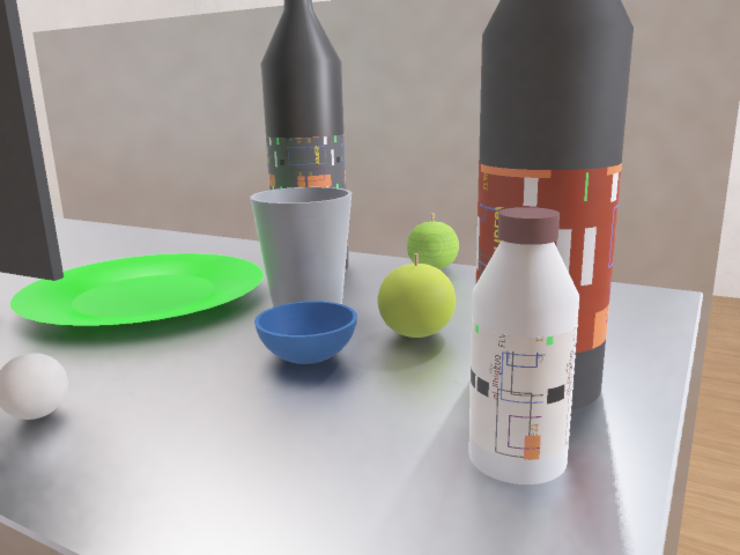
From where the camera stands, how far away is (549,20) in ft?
1.12

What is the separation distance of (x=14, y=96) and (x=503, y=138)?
1.004 feet

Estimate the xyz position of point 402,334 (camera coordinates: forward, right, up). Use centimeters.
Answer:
(52.2, 2.7, -4.8)

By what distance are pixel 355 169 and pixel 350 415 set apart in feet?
2.25

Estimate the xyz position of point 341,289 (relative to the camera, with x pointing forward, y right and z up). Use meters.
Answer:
(0.584, -0.026, -0.011)

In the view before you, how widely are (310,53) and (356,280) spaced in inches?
9.60

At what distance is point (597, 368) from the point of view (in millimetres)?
410

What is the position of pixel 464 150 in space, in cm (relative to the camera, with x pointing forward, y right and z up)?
(93.7, 14.1, 18.9)

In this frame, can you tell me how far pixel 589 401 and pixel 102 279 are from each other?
1.749 ft

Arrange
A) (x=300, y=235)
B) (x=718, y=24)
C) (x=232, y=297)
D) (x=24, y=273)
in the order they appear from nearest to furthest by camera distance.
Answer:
1. (x=24, y=273)
2. (x=300, y=235)
3. (x=232, y=297)
4. (x=718, y=24)

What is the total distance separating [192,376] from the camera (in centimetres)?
46.9

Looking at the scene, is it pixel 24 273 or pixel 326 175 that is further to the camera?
pixel 326 175

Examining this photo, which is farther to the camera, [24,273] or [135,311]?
[135,311]

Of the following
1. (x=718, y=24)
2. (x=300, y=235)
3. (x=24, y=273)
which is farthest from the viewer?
(x=718, y=24)

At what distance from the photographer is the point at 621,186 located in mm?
843

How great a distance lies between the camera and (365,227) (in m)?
1.06

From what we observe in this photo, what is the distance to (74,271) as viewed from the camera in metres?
0.70

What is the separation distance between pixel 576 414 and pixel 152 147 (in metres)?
1.08

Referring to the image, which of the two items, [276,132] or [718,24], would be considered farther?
[718,24]

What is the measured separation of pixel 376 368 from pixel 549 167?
20.0 cm

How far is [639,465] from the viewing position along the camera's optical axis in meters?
0.35

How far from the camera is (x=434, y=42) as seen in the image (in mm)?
916

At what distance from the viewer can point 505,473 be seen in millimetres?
333
